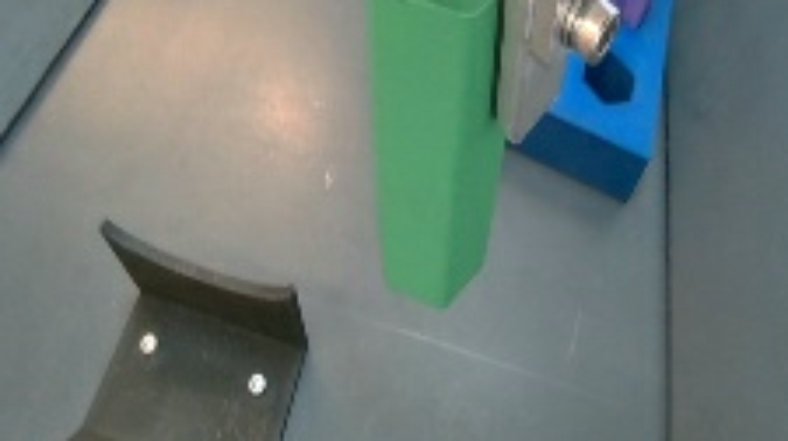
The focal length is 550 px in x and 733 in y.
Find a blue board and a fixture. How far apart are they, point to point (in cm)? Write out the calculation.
Blue board: at (597, 141), depth ≈ 41.7 cm
Fixture: at (176, 386), depth ≈ 34.9 cm
Difference in the image plane ≈ 31.3 cm
Depth difference = 41.7 - 34.9 = 6.8 cm
Distance = sqrt(difference in the image plane^2 + depth difference^2) = sqrt(31.3^2 + 6.8^2) = 32.0 cm
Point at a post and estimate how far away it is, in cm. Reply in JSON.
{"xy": [439, 159], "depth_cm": 13.7}
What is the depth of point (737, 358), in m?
0.354
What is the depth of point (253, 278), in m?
0.392
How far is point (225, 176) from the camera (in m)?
0.424
